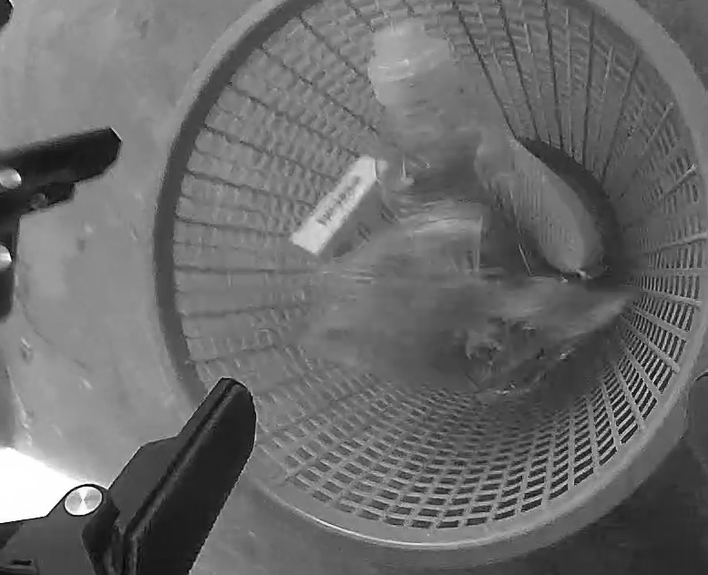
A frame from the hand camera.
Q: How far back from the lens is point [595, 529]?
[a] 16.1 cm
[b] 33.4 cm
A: [b]
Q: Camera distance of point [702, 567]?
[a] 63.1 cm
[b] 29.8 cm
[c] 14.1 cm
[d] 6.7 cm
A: [b]
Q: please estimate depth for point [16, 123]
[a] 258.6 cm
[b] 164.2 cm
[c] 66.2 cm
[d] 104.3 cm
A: [c]
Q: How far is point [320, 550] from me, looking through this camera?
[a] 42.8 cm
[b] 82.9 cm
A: [a]
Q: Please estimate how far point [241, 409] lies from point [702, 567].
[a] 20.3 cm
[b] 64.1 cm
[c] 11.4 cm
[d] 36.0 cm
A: [d]
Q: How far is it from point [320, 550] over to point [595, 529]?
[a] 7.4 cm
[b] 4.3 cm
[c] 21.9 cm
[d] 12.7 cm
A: [c]
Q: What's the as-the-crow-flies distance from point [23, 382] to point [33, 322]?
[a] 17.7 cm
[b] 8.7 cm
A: [b]
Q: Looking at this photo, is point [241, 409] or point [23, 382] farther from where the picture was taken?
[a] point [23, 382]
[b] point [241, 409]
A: [a]
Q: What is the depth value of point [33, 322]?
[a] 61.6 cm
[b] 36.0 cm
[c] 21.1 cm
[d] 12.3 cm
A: [a]
